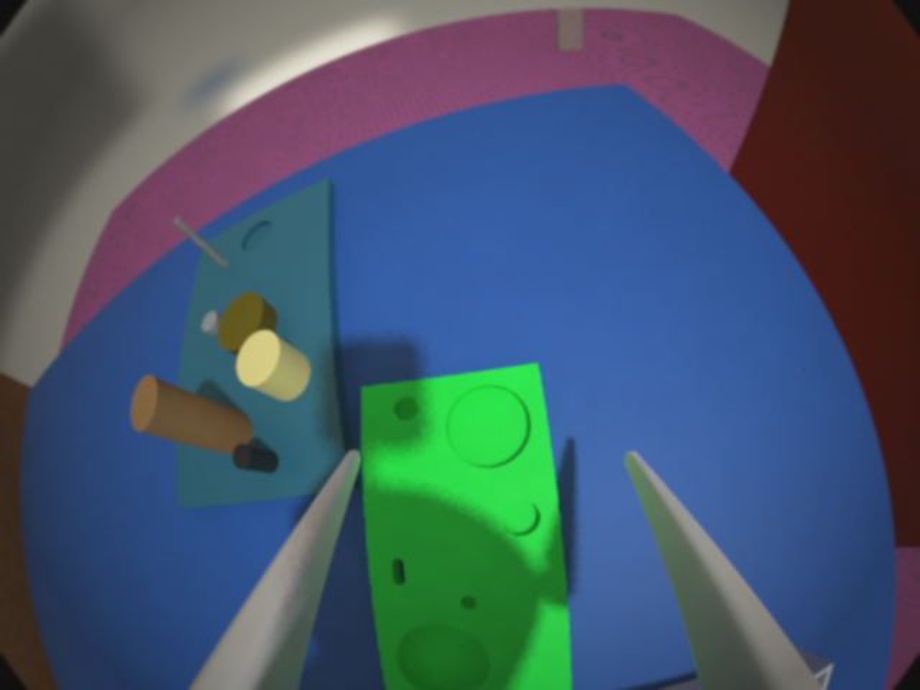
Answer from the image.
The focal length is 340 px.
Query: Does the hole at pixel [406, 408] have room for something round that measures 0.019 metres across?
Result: Nope.
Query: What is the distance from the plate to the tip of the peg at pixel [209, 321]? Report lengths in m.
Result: 0.006 metres.
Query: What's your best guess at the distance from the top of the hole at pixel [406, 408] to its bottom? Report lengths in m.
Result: 0.005 metres.
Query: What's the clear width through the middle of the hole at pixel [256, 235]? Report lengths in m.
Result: 0.028 metres.
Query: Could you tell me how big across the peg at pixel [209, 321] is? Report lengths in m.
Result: 0.015 metres.
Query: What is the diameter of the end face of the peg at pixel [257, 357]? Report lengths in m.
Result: 0.027 metres.
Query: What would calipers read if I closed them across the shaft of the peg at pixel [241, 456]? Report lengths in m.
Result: 0.012 metres.
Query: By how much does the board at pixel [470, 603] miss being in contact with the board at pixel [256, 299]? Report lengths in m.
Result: 0.005 metres.
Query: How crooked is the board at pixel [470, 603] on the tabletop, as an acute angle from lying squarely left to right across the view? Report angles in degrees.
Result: 85°.
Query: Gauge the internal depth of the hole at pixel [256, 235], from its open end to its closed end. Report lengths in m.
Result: 0.005 metres.
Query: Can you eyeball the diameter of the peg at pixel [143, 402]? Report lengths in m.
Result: 0.024 metres.
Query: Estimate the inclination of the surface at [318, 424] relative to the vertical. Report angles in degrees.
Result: 90°.
